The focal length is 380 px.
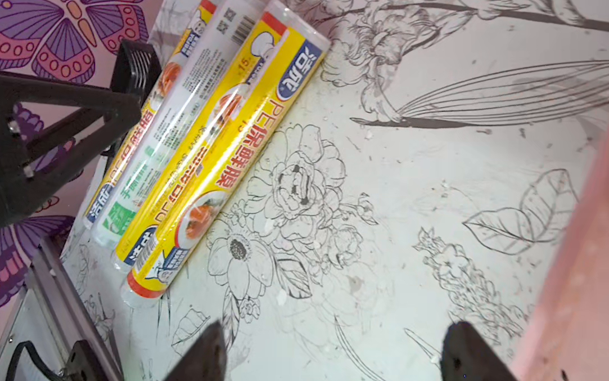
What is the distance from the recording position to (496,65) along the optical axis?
0.779ft

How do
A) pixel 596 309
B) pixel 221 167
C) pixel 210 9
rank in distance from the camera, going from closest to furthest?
1. pixel 596 309
2. pixel 221 167
3. pixel 210 9

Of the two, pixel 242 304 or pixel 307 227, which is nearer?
pixel 307 227

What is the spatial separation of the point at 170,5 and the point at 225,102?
26.9 cm

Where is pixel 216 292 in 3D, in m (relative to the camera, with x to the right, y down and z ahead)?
(-0.081, 0.086, 0.382)

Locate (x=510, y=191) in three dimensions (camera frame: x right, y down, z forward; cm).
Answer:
(12.7, 0.0, 22.6)

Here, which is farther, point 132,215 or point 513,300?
point 132,215

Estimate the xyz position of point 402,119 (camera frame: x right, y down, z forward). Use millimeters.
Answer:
(75, -51, 278)

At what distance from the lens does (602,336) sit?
191 millimetres

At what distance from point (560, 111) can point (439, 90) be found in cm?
7.9

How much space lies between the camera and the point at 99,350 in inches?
19.37

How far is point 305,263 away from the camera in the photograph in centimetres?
32.0

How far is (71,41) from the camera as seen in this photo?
0.558 meters

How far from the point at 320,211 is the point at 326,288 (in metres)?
0.055

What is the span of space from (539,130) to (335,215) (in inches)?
6.17

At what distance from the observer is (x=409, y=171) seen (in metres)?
0.270

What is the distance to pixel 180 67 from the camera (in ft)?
1.355

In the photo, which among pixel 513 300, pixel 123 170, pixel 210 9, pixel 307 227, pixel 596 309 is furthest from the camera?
pixel 123 170

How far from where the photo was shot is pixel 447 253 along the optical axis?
248mm

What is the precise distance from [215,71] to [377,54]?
0.529 feet

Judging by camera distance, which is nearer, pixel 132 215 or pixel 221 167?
pixel 221 167

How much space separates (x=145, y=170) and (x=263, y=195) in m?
0.139

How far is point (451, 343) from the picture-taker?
9.8 cm
